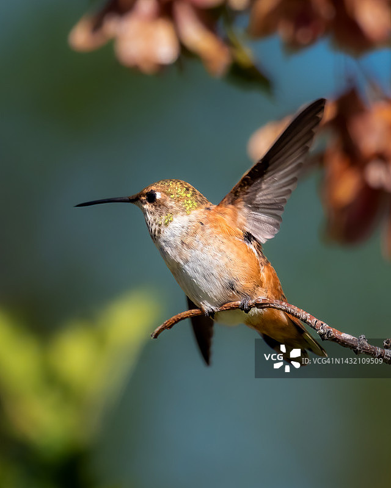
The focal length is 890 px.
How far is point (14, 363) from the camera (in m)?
0.198
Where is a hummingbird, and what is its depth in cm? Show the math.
Location: (233, 241)
Opposite edges: (208, 363), (310, 104)
Size in pixels = √((310 − 208)² + (363 − 104)²) = 278 px
True size ≈ 7.4 cm
Depth = focal length × true size / size in pixels = 890 × 7.4 / 278 = 23.7 cm
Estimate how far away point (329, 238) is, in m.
0.253
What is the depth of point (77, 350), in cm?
20.2
